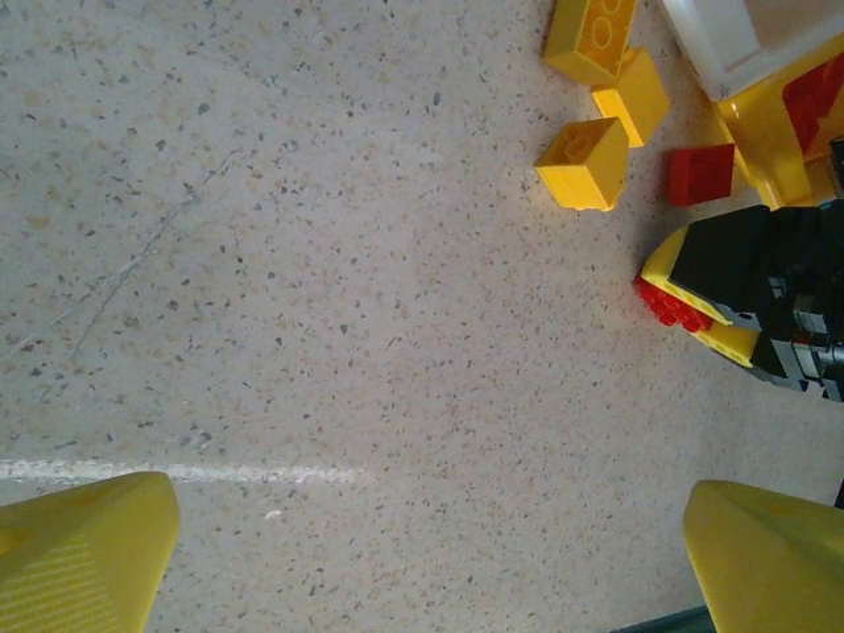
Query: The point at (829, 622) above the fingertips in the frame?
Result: no
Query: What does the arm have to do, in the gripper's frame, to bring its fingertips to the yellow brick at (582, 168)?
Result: right: 7 centimeters, up: 3 centimeters, forward: 17 centimeters
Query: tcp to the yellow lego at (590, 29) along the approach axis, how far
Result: about 19 centimeters
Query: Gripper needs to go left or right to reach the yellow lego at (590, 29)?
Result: right
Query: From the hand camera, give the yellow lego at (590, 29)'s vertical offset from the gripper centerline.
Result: up: 8 centimeters
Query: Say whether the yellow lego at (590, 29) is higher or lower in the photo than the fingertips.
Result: higher
